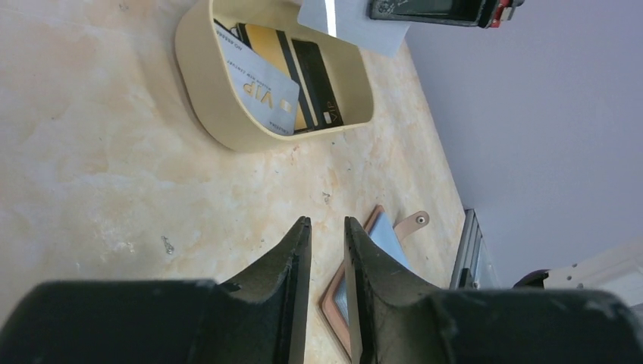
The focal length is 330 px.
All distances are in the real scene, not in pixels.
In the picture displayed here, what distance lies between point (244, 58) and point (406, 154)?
0.32m

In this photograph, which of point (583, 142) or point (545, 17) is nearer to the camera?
point (545, 17)

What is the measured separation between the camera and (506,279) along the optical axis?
31.93 inches

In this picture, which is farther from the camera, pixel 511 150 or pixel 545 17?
pixel 511 150

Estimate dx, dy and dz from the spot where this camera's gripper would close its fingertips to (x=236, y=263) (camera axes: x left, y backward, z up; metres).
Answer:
(0.057, -0.055, -0.031)

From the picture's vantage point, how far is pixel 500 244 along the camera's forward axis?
2.572 ft

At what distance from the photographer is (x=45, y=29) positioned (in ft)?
0.48

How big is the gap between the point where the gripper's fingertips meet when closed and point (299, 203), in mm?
120

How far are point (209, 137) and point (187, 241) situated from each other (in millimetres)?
67

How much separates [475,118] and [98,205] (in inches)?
27.76

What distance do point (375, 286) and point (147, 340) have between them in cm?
5.1

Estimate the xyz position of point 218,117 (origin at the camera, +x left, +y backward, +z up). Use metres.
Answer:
(0.062, -0.189, 0.037)

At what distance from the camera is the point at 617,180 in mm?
624

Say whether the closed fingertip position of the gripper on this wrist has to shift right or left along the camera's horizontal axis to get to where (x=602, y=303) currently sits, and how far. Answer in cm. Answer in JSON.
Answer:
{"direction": "right", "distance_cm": 2.8}

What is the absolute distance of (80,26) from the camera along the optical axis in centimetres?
15.9

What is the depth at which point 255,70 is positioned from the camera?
0.24 metres

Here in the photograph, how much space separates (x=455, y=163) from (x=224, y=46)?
0.65 metres

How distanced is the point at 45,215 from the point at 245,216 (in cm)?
10.5

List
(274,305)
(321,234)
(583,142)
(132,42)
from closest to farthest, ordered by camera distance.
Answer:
(274,305) < (132,42) < (321,234) < (583,142)

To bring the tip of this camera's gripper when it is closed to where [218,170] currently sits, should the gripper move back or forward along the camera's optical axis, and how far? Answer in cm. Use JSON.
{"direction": "forward", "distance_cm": 6.0}

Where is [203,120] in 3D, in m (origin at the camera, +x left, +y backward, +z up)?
(0.074, -0.195, 0.037)

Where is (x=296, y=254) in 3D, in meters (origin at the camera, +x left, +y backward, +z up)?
(0.009, -0.097, -0.021)

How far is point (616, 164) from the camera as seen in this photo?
2.019ft

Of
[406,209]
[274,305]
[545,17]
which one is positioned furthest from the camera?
[545,17]

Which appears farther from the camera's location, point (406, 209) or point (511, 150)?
point (511, 150)

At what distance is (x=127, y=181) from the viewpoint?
16.2cm

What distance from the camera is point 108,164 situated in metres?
0.16
